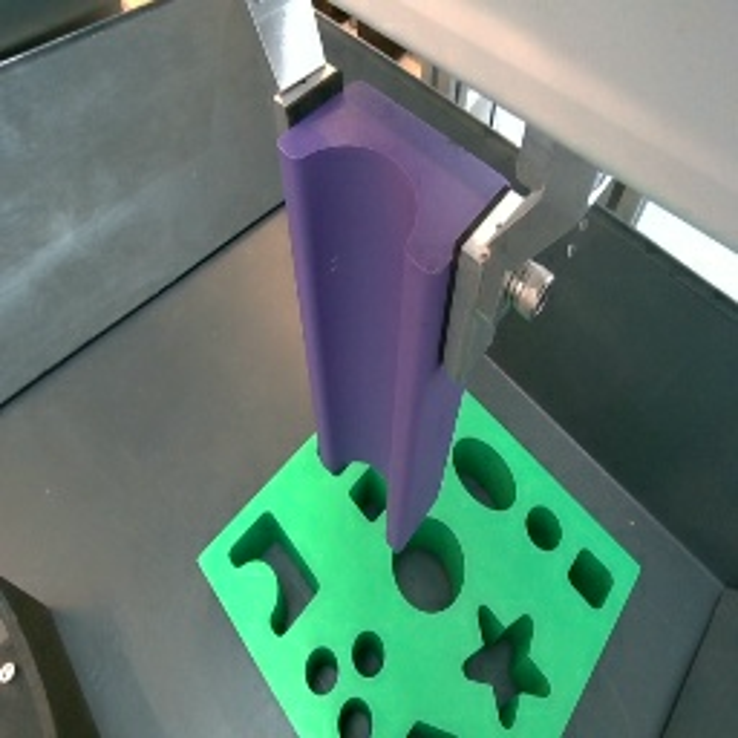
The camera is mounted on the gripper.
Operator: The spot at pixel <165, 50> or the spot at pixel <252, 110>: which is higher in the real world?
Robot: The spot at pixel <165, 50>
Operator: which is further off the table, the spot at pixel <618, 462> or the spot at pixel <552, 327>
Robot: The spot at pixel <552, 327>
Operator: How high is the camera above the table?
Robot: 37.1 cm
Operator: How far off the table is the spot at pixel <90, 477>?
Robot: 0.0 cm
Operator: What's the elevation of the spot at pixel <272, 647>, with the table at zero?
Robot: 4.9 cm
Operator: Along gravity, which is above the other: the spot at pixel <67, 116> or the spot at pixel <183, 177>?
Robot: The spot at pixel <67, 116>
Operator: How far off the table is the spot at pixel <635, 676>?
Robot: 0.0 cm
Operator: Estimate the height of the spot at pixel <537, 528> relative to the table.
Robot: 2.4 cm
